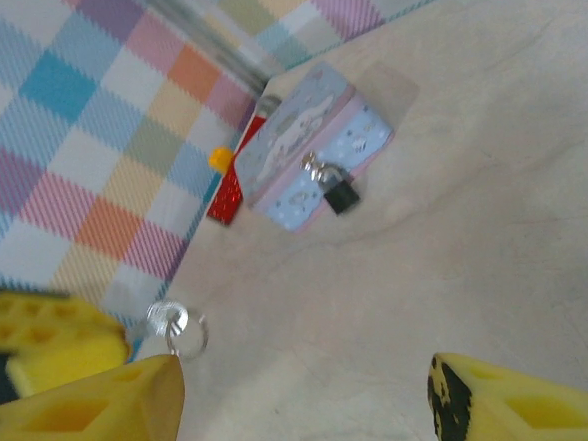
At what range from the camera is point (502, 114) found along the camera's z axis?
342mm

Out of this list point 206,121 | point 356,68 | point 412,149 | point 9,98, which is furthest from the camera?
point 206,121

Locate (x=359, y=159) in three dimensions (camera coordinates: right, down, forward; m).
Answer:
(0.073, -0.068, 0.437)

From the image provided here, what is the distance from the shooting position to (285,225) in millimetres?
466

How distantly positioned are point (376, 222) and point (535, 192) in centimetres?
14.5

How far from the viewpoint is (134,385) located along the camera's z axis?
74mm

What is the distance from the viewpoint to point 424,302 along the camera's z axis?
0.31m

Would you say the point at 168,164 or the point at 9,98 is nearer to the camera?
the point at 9,98

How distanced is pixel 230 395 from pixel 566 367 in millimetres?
327

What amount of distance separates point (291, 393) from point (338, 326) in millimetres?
78

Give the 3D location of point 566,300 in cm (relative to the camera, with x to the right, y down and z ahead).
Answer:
(16.9, 5.0, 23.9)

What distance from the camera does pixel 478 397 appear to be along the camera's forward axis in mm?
68

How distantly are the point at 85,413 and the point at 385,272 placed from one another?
30.7cm

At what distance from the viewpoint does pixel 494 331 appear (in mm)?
262

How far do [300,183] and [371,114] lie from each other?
0.10 meters

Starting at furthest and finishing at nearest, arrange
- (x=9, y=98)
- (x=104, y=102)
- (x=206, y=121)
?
(x=206, y=121) → (x=104, y=102) → (x=9, y=98)

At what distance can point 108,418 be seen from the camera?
0.211ft

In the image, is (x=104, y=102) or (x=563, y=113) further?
(x=104, y=102)

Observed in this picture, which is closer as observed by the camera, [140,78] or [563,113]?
[563,113]

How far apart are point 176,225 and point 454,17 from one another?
57.8 centimetres

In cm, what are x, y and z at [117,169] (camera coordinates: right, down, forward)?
(-31.5, -9.1, 70.5)

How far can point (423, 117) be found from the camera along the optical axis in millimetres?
415

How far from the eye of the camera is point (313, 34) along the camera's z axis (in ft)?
2.25
